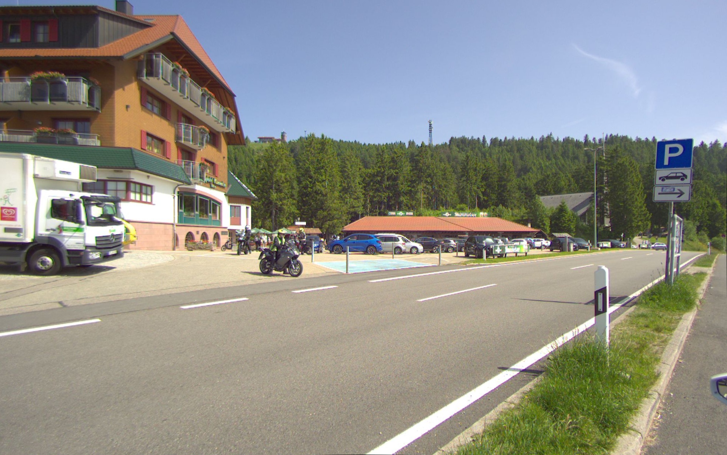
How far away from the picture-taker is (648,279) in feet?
38.3

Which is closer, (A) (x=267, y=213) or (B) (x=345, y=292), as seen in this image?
(B) (x=345, y=292)

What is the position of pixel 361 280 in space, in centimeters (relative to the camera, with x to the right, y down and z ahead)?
(-17, 151, 1181)

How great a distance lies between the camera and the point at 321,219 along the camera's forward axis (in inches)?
2705

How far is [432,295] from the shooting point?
28.7 ft

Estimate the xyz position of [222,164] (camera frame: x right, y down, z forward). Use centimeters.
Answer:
(-1560, -685, 4055)

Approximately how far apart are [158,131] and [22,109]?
7539mm

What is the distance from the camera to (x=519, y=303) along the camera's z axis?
7.70 m

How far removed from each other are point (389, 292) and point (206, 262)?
9682mm

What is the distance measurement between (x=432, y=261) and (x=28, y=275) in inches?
629

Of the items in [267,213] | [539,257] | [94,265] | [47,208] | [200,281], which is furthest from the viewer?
[267,213]

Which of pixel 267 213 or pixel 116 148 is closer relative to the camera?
pixel 116 148

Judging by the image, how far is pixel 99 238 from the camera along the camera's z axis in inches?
494

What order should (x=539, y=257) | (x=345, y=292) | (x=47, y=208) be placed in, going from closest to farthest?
(x=345, y=292)
(x=47, y=208)
(x=539, y=257)

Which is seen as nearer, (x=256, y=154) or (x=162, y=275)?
(x=162, y=275)

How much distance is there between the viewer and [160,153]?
2853 centimetres

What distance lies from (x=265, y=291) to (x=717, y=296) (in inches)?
430

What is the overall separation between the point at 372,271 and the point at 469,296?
585 cm

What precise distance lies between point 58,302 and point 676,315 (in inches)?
480

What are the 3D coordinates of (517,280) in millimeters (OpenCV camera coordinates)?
(4614, 1476, 11386)

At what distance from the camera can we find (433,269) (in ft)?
49.3

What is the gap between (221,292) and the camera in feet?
31.0

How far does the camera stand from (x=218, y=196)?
39.8m
